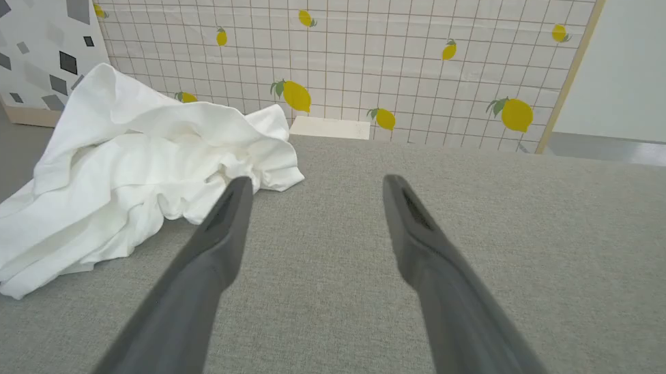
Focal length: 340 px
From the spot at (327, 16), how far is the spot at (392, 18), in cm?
It comes to 16 cm.
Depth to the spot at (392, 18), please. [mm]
Somewhere near 776 mm.
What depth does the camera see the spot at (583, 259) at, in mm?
281 mm, roughly.
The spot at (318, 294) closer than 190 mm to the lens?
No
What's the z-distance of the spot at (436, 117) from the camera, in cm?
Close to 92 cm.
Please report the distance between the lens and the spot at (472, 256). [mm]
278 mm from the camera.
